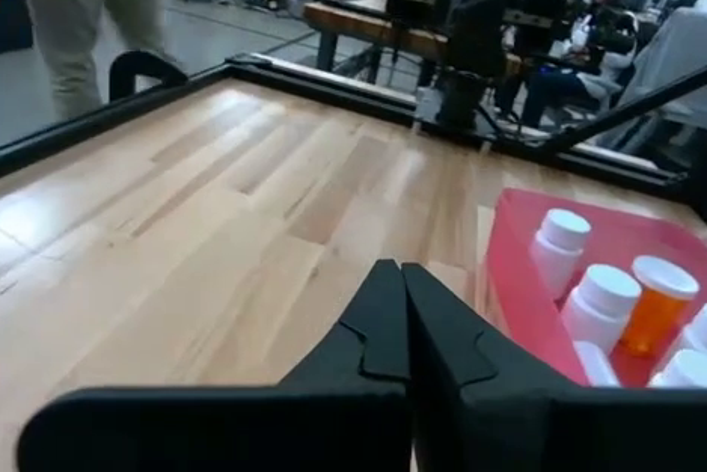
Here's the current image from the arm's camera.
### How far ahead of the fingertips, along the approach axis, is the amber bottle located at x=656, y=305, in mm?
around 213 millimetres

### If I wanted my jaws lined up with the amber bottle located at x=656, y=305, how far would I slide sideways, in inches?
right by 8 inches

